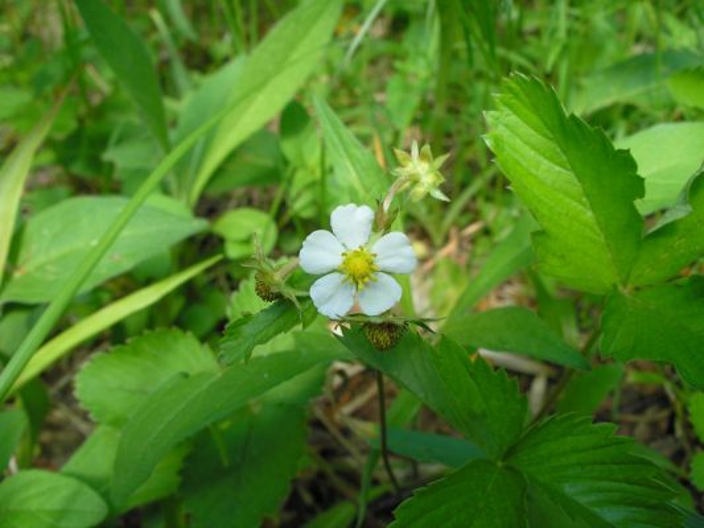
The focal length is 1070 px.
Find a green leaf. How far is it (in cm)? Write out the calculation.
Location: (197, 409)
Edges: (115, 460), (326, 351)
Span in the image = sqrt((326 - 115)**2 + (460 - 351)**2) = 237 px
Real span ~ 3.7 cm
Distance = focal length * real span / span in the image = 1070 * 3.7 / 237 = 16.7 cm
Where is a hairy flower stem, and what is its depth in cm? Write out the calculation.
Location: (383, 430)
Edges: (377, 371), (396, 494)
Span in the image = sqrt((396 - 377)**2 + (494 - 371)**2) = 124 px
Real span ~ 1.9 cm
Distance = focal length * real span / span in the image = 1070 * 1.9 / 124 = 16.4 cm
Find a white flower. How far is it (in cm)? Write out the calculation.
Location: (355, 264)
Edges: (313, 231), (398, 301)
Span in the image = sqrt((398 - 313)**2 + (301 - 231)**2) = 110 px
Real span ~ 1.6 cm
Distance = focal length * real span / span in the image = 1070 * 1.6 / 110 = 15.6 cm
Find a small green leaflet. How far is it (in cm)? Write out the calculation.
Location: (567, 186)
Edges: (511, 78), (622, 284)
Span in the image = sqrt((622 - 511)**2 + (284 - 78)**2) = 234 px
Real span ~ 3.5 cm
Distance = focal length * real span / span in the image = 1070 * 3.5 / 234 = 16.0 cm
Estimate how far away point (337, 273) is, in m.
0.153
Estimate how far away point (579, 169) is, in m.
0.159
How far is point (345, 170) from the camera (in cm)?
17.9
